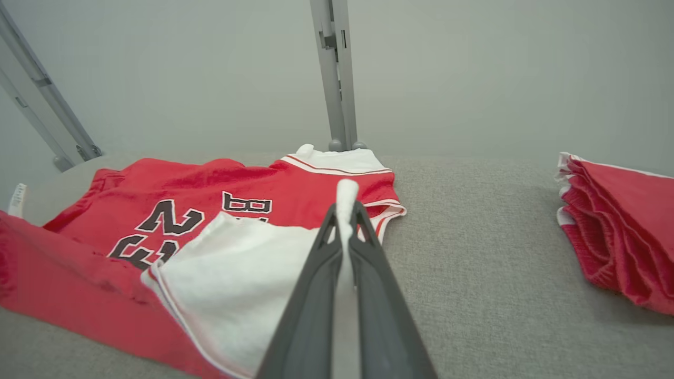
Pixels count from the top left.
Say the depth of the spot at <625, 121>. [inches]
It's about 19.9 inches away.
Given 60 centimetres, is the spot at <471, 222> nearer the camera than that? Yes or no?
Yes
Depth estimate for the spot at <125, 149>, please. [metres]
Around 0.969 metres.
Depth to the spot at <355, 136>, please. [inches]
Estimated at 27.3 inches.
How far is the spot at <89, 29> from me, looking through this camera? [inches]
Roughly 27.6 inches.
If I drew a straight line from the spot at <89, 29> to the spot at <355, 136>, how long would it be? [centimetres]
It's about 81.7 centimetres.
